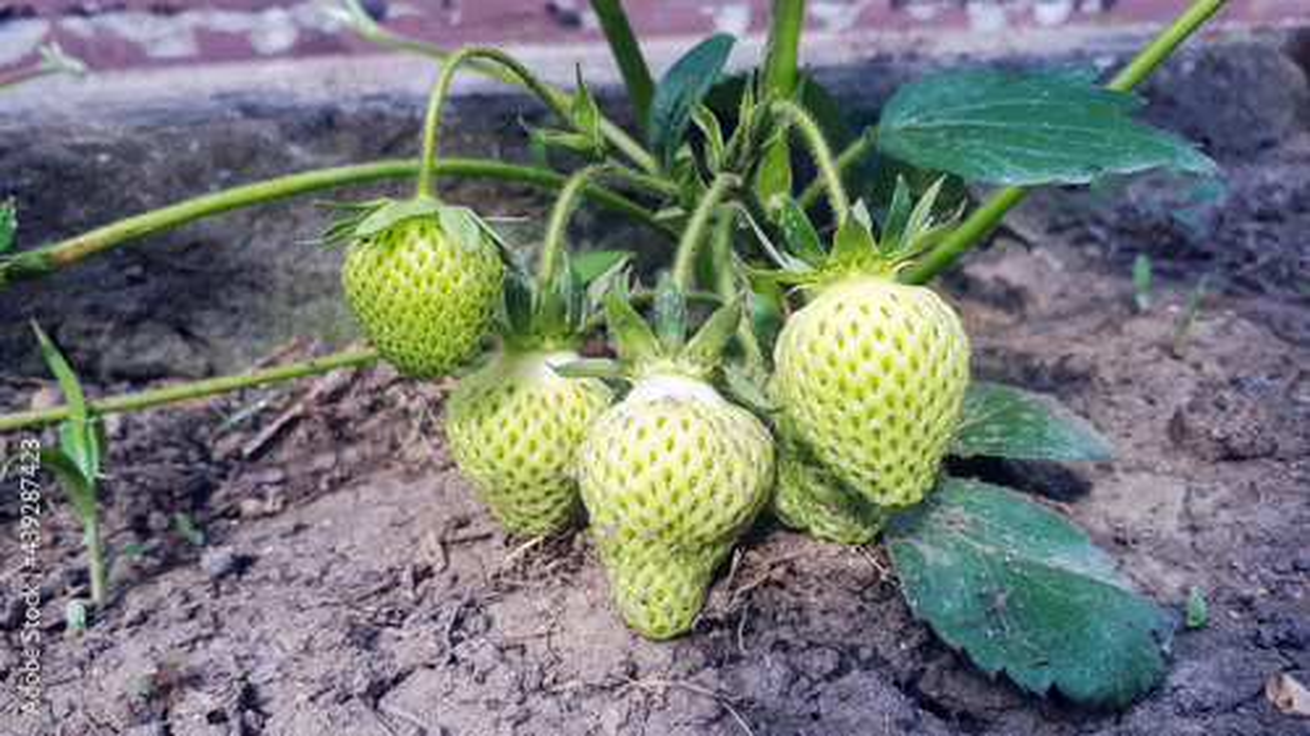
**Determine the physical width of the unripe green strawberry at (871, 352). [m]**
approximately 0.026 m

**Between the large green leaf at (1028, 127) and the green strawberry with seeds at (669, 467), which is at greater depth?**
the large green leaf

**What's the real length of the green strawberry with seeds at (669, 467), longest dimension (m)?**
approximately 0.046 m

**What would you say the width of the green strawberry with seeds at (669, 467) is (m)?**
approximately 0.026 m

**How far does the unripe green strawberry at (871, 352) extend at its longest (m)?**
approximately 0.040 m

